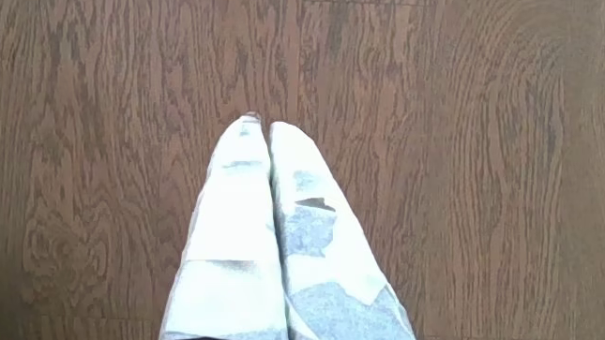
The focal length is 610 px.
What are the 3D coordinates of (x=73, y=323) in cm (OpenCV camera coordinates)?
(-22.0, 14.9, 55.8)

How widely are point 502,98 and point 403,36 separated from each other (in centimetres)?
11.2

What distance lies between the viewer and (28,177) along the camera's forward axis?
0.55 metres

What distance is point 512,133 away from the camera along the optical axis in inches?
24.37

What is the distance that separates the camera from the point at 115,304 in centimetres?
56.4

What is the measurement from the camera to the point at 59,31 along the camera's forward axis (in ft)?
1.83

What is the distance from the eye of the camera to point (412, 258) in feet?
1.99

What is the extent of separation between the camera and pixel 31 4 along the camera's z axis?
555 millimetres

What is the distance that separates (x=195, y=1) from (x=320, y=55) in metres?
0.13

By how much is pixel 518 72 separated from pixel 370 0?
15.8 centimetres

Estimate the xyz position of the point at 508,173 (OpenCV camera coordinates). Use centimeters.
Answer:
(19.5, 0.3, 61.8)

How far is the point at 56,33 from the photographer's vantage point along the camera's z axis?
0.56 m

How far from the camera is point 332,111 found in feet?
1.95

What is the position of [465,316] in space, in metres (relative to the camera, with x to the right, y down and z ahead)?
(0.154, 0.141, 0.614)

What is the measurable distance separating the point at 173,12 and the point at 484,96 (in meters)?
0.31

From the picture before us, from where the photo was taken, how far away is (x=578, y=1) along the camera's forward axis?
628 mm

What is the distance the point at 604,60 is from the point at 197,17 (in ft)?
1.30

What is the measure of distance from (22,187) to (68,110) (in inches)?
3.45
